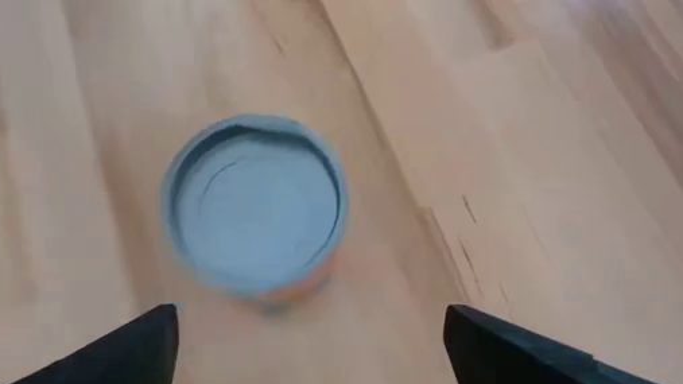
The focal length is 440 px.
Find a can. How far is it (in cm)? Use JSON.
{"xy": [255, 213], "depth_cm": 14.8}
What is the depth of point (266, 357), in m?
0.187
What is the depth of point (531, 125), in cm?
20.7
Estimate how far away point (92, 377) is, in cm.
6.8
